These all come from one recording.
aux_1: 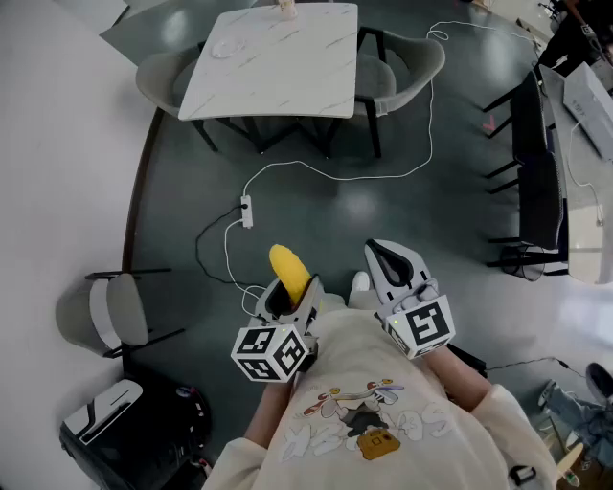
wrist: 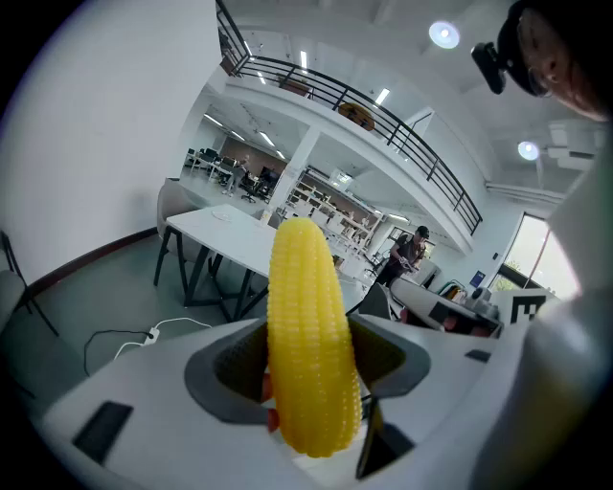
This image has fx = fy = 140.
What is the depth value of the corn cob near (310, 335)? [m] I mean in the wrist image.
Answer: About 0.09 metres
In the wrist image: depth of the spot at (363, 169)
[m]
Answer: About 3.52 metres
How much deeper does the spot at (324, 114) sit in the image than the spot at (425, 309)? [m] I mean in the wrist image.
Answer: About 2.03 metres
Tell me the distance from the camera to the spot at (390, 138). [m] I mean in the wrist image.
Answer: About 2.39 metres
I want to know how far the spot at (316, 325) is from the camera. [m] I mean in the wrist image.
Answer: About 0.09 metres
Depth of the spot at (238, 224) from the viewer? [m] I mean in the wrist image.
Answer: About 0.96 metres
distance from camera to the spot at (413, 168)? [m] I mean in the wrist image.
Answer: About 2.37 metres
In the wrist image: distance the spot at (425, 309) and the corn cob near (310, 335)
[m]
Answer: About 0.13 metres
